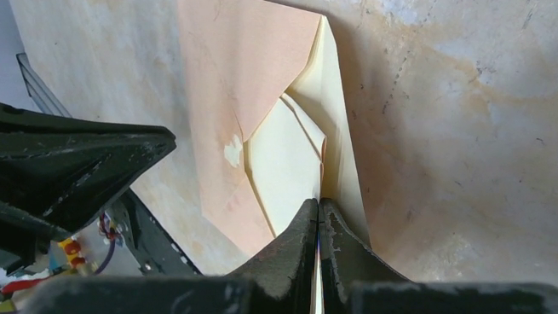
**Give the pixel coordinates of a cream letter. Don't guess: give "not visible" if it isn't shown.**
284,160

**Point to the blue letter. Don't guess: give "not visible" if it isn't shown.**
not visible

